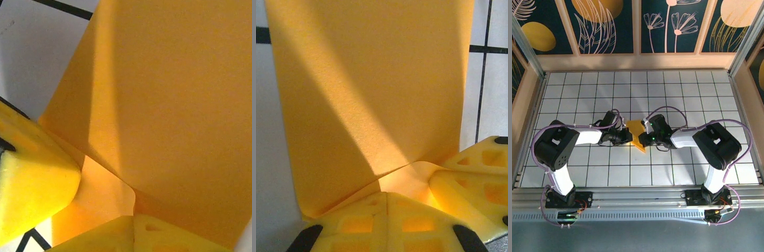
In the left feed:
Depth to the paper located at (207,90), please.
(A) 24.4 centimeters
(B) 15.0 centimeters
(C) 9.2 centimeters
C
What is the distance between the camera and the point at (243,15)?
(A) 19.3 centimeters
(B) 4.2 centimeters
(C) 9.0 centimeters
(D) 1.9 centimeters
C
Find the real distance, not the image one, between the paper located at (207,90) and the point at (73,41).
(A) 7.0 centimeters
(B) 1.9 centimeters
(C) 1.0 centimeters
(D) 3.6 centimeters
A
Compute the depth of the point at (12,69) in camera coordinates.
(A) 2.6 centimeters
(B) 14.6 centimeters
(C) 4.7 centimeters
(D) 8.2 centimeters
B
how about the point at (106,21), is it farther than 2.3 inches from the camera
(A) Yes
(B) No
A
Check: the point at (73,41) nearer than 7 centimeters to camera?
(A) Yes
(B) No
B
